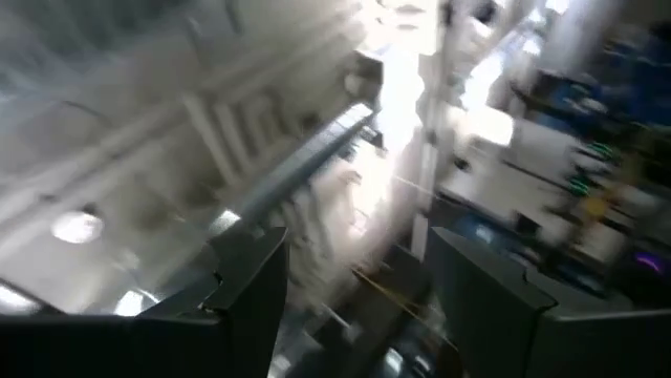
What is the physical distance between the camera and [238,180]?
257.5 centimetres

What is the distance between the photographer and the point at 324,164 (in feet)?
8.573

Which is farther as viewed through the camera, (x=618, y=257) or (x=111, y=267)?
(x=618, y=257)

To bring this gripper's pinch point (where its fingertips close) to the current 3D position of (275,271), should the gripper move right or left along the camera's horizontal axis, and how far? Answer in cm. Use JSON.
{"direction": "left", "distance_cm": 2.5}

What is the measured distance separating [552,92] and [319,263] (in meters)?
3.723

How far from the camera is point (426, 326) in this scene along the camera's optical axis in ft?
15.724

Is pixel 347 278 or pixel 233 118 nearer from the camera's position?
pixel 233 118

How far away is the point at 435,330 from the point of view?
4725 mm

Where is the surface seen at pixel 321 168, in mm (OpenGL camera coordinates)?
(-96, 143, -2599)

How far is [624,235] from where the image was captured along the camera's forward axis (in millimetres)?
3078

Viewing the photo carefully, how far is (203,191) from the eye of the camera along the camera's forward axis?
2.401 meters

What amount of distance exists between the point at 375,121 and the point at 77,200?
2147 millimetres

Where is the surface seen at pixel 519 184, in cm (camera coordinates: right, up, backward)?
(228.5, 3.9, -419.5)

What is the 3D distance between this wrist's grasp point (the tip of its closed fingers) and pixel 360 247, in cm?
476.4

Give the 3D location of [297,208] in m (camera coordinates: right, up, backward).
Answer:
(-0.356, -0.202, -3.319)

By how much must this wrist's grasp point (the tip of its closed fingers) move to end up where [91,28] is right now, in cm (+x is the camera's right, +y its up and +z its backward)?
(-91.9, 61.2, -116.1)

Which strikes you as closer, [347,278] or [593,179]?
[593,179]

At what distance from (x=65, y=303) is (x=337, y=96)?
7.845 ft

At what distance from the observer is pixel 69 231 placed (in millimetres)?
1875

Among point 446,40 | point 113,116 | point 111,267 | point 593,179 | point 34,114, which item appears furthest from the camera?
point 593,179

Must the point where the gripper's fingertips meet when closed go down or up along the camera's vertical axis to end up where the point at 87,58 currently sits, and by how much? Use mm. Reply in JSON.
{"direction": "up", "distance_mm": 515}

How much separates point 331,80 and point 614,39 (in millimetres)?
3995

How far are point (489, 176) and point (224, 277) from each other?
15.645 feet

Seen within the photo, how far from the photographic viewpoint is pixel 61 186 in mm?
1739

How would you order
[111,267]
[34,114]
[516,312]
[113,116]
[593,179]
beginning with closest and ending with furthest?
1. [516,312]
2. [34,114]
3. [113,116]
4. [111,267]
5. [593,179]

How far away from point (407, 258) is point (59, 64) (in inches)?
192.98

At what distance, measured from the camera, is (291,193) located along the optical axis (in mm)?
2490
